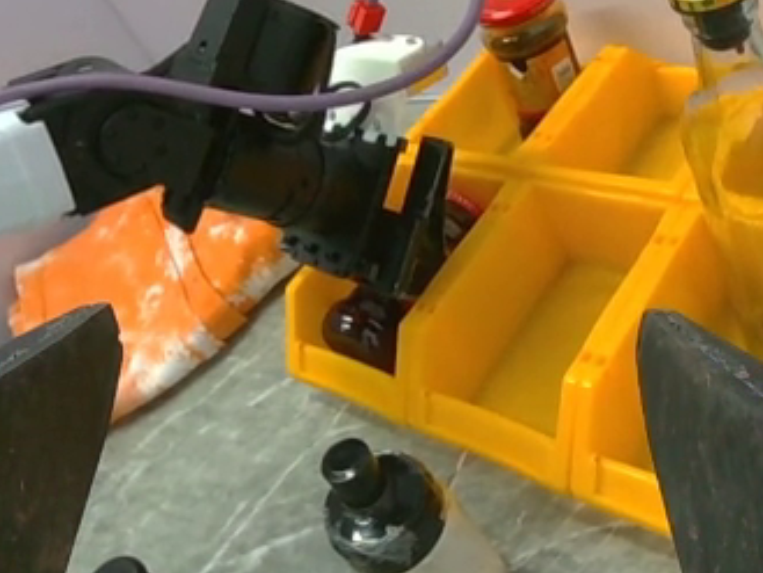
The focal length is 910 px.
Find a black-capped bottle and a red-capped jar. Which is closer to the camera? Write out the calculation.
Black-capped bottle: at (400, 527), depth ≈ 42.5 cm
Red-capped jar: at (522, 17), depth ≈ 65.4 cm
Comparison: 42.5 < 65.4
Closer: black-capped bottle
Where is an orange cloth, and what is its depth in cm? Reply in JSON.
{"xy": [184, 291], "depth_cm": 76.0}
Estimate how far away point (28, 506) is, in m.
0.12
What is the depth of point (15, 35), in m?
0.92
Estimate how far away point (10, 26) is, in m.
0.91
